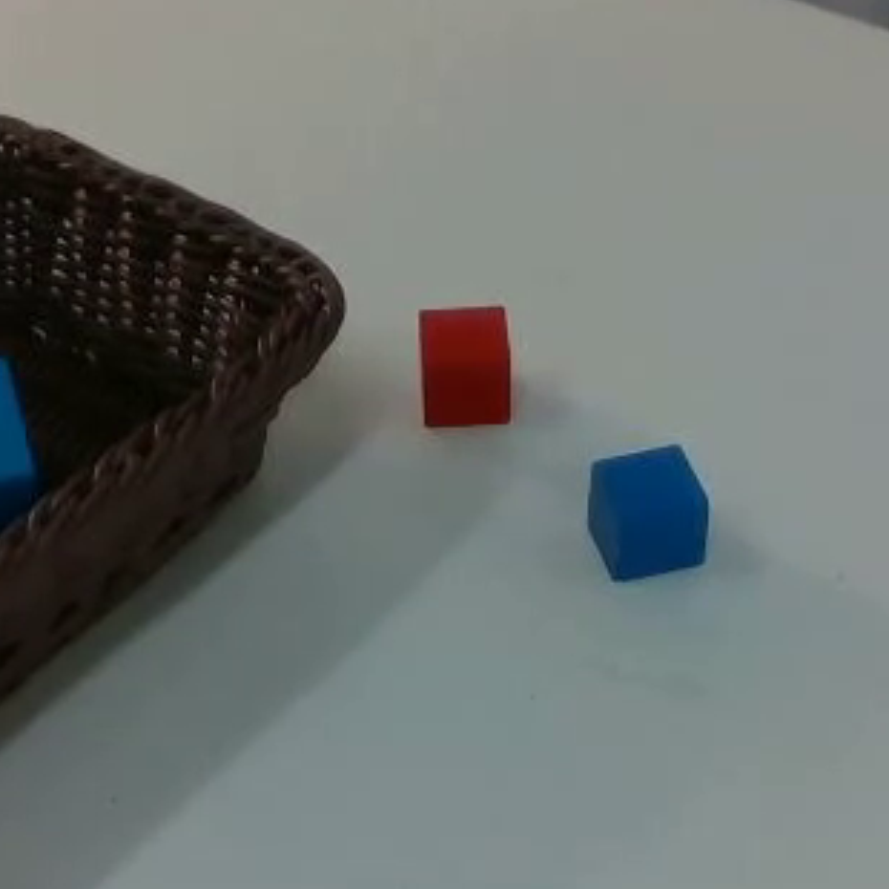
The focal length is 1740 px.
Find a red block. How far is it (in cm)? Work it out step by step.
Location: (468, 379)
Edges: (463, 307), (470, 425)
Apparent size = sqrt((470 - 463)^2 + (425 - 307)^2) = 118 px
Physical size: about 3.8 cm
Depth = focal length * physical size / apparent size = 1740 * 3.8 / 118 = 56.0 cm
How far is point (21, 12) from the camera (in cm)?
76.4
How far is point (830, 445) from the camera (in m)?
0.579
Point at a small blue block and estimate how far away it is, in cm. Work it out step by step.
Location: (646, 511)
Edges: (636, 455), (660, 573)
Apparent size = sqrt((660 - 636)^2 + (573 - 455)^2) = 120 px
Physical size: about 3.7 cm
Depth = focal length * physical size / apparent size = 1740 * 3.7 / 120 = 53.6 cm
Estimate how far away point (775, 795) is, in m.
0.481
